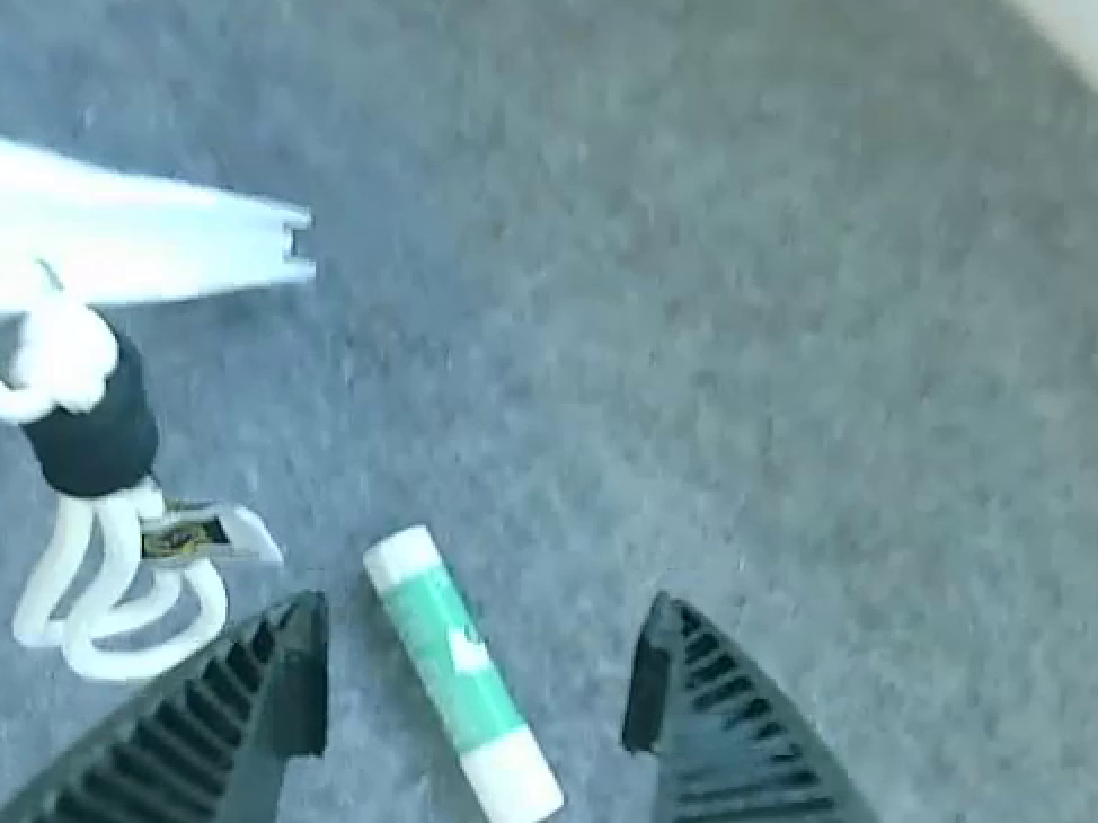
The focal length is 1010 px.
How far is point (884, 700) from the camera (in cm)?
28.5
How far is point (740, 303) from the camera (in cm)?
32.9
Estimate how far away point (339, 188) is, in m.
0.329
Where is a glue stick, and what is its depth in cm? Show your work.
Position in the image: (506, 770)
Edges: (431, 696), (492, 666)
Span in pixels = √((492 − 431)² + (696 − 666)²) = 68 px
Physical span ≈ 1.8 cm
Depth = focal length × physical span ÷ span in pixels = 1010 × 1.8 ÷ 68 = 26.7 cm
